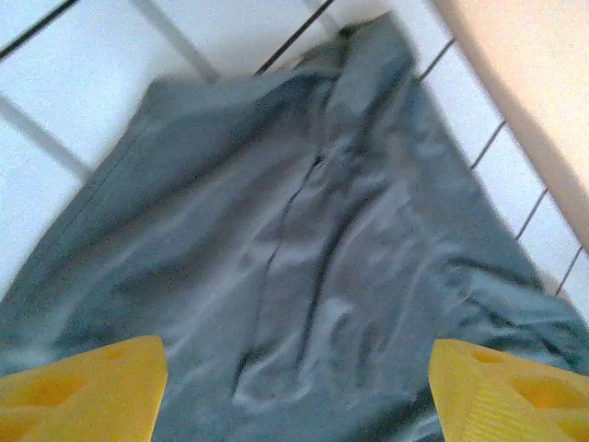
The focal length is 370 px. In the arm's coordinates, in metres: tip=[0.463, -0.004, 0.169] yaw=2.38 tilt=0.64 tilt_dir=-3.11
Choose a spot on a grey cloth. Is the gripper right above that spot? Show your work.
Grey cloth: pixel (293, 225)
Going straight down, the gripper lands at: (181, 272)
Offset right in the image ≈ 0.080 m
Offset up in the image ≈ 0.029 m
Image right, in the arm's axes = (cos(yaw), sin(yaw)) = (cos(2.38), sin(2.38)) = (-0.724, 0.690)
Image up, in the arm's axes = (-sin(yaw), cos(yaw)) = (-0.690, -0.724)
Move = offset right · image right + offset up · image up = 0.080 · (-0.724, 0.690) + 0.029 · (-0.690, -0.724) = (-0.078, 0.034) m
Target = tip + move = (0.463, -0.004) + (-0.078, 0.034) = (0.385, 0.030) m
Length of the move = √((-0.078)² + 0.034²) = 0.085 m
Lined up (within 0.02 m)? 0.085 ≥ 0.02, so no
